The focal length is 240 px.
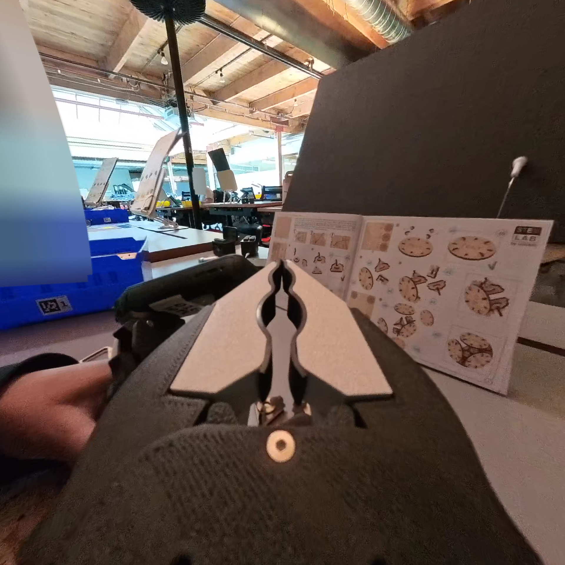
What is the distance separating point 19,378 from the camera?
0.517 feet

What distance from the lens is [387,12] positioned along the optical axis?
259.3 centimetres

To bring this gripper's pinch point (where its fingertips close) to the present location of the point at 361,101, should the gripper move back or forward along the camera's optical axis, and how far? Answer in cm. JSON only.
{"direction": "forward", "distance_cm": 23.2}

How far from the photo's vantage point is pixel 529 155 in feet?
0.789

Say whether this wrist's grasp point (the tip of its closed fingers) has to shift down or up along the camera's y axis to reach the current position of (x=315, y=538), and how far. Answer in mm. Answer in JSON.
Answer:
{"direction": "down", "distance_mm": 56}

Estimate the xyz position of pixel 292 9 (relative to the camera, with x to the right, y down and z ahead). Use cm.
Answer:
(10.4, -279.4, 242.7)

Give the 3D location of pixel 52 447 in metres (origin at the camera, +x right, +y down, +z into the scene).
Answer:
(-0.134, 0.096, 0.138)

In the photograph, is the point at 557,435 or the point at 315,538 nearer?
the point at 315,538

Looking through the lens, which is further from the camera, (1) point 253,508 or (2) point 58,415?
(2) point 58,415

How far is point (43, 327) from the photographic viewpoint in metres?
0.387

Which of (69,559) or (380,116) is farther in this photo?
(380,116)

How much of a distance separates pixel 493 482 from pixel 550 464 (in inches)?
2.03

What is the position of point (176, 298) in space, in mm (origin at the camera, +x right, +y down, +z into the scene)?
(-76, 12, 170)

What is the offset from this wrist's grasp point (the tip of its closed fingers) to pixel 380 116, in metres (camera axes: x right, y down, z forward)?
(0.148, -0.236, 0.206)

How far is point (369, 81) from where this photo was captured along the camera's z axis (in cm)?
37.9

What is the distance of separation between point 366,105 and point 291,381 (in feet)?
1.398

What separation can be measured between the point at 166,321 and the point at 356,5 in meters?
3.644

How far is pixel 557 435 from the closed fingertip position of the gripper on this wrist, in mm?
269

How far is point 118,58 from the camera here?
3.853m

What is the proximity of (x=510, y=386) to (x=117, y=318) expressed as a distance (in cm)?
37.8

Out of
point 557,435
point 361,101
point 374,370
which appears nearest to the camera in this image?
point 374,370

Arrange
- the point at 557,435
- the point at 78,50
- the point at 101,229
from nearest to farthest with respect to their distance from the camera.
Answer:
the point at 557,435 → the point at 101,229 → the point at 78,50

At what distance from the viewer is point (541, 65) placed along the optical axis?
0.796 feet

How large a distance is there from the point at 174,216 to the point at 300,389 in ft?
15.978

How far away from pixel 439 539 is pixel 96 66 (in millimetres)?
6703

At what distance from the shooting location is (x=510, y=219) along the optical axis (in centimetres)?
23.0

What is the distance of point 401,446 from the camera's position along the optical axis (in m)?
0.050
